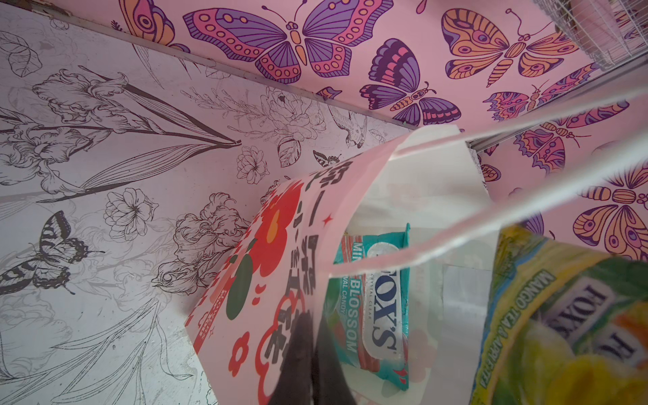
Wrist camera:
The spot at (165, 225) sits 30.7 centimetres from the camera.
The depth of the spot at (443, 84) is 54.3 centimetres.
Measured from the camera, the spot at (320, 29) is 40.1 centimetres away.
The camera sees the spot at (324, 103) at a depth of 51.0 centimetres.
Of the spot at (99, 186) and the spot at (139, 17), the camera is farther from the spot at (139, 17).
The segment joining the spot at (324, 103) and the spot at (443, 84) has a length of 29.4 centimetres.
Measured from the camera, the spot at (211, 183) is 34.9 centimetres away.
